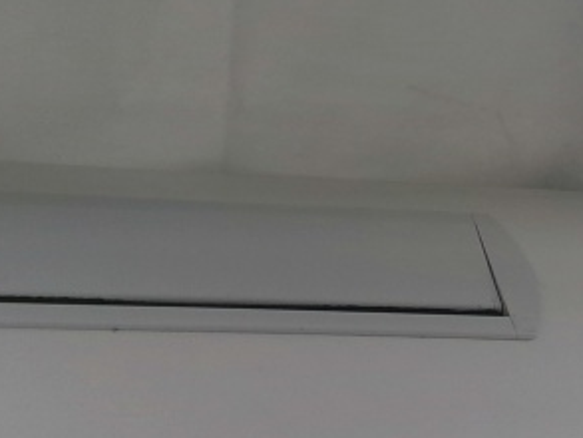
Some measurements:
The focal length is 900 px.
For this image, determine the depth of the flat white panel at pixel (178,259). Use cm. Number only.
47.1
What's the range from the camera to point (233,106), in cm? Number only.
54.1
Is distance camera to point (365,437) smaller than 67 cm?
Yes
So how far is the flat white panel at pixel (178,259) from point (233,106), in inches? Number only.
4.5
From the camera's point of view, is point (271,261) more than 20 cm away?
Yes
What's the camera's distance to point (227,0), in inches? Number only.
19.8
